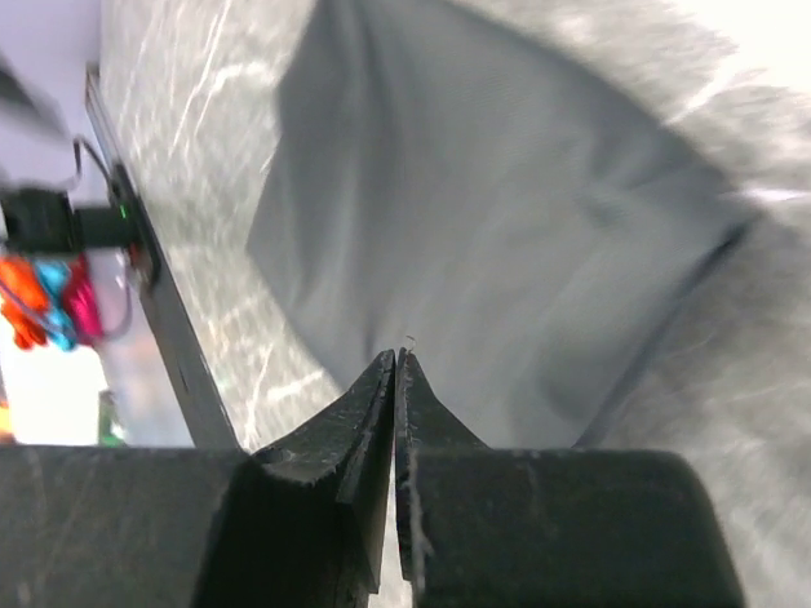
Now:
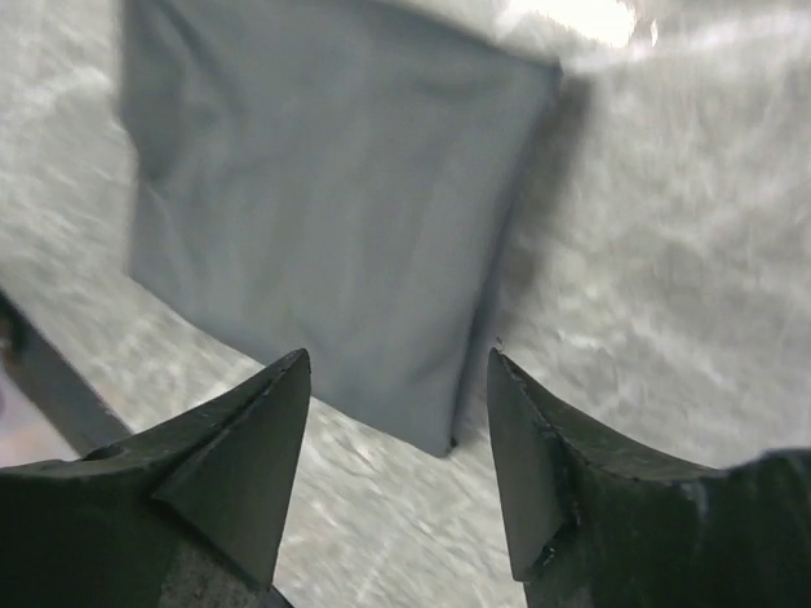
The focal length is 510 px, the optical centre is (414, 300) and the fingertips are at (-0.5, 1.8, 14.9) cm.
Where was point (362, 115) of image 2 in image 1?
[509, 193]
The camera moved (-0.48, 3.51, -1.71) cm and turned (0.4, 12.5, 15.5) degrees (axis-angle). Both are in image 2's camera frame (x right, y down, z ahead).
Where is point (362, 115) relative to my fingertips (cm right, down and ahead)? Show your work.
In image 1: (509, 193)
Lens distortion: small
Without the rotation = (509, 193) rotated by (-0.4, -12.5, -15.5) degrees = (367, 191)
Disparity in y = 191 - 115 = 76 px
Pixels from centre = 191 - 300 = -109 px
Depth = (focal length * move down - pixels from centre * move ahead) / disparity = (510 * 3.51 - (-109) * (-1.71)) / 76 = (1790.1 - 186.39) / 76 = 1603.71 / 76 = 21.1 cm
Right of the camera = (x - centre x) * depth / focal length = (362 - 414) * 21.1 / 510 = -2.2 cm
Down from the camera = (y - centre y) * depth / focal length = (115 - 300) * 21.1 / 510 = -7.7 cm
Offset = (right, down, depth) - fingertips = (-2.2, -7.7, 21.1) - (-0.5, 1.8, 14.9) = (-1.7, -9.5, 6.2) cm
Between the fingers? no
